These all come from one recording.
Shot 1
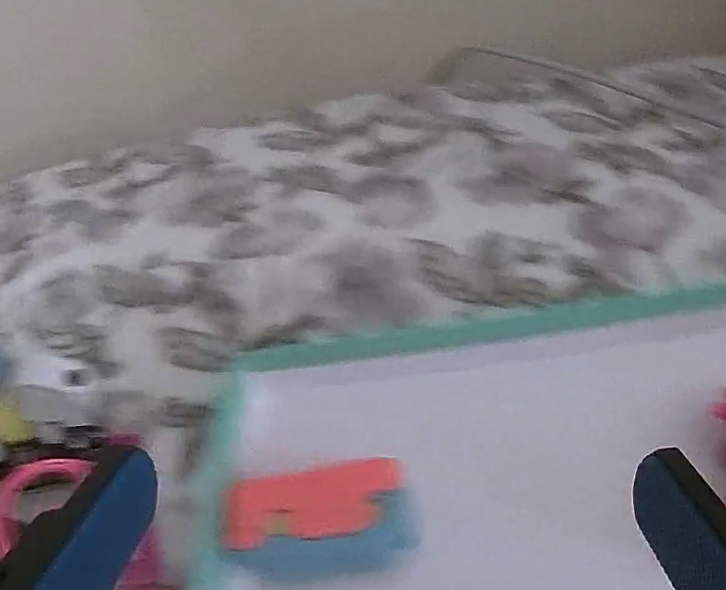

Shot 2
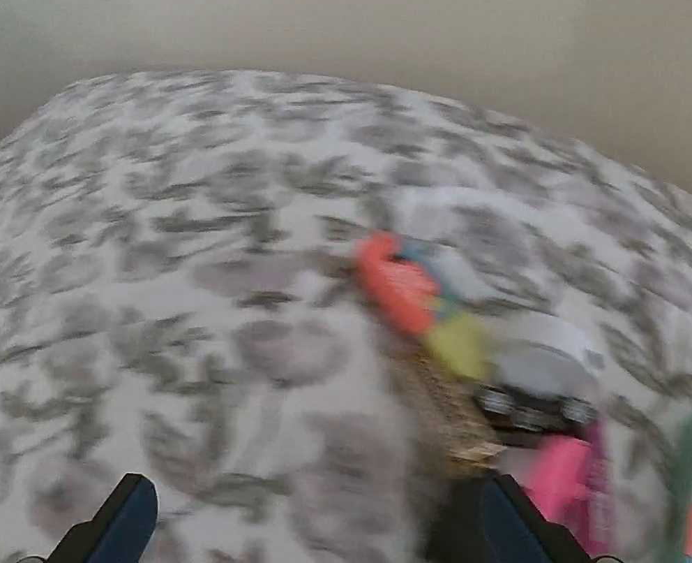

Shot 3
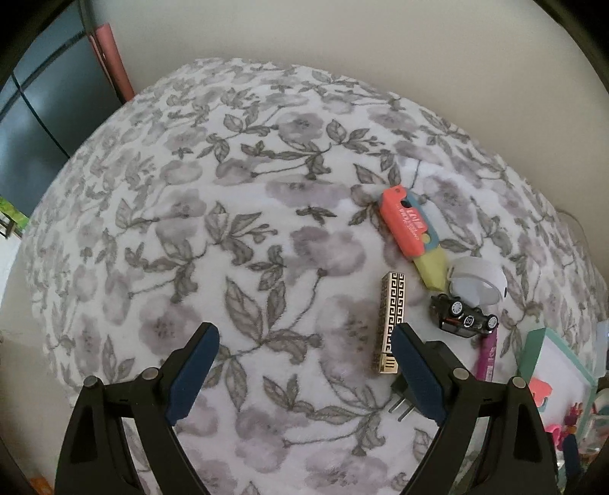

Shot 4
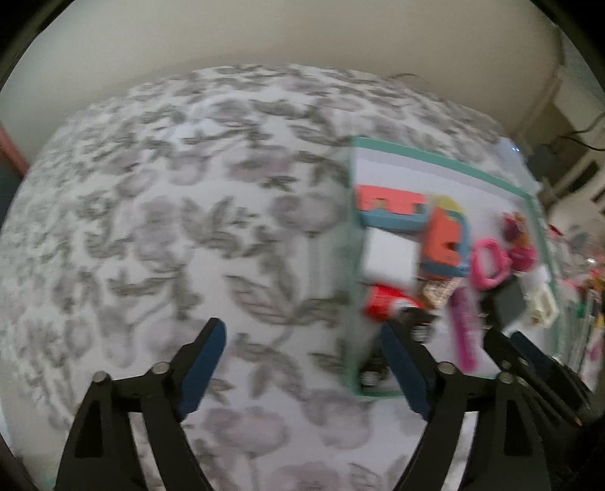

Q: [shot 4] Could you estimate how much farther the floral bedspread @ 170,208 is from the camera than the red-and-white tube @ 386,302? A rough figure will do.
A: Approximately 5 cm.
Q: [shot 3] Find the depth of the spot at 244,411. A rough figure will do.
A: Approximately 16 cm.
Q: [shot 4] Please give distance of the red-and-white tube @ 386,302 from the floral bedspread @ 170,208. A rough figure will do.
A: Approximately 22 cm.
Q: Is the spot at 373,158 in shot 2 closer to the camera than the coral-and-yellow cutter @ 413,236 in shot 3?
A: No.
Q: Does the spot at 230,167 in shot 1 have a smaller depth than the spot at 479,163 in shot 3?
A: No.
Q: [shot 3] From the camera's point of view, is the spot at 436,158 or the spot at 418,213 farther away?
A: The spot at 436,158.
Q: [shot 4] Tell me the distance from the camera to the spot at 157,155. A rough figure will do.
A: Approximately 23 cm.
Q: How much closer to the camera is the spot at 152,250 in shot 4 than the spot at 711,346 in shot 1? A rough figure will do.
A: 4 cm.
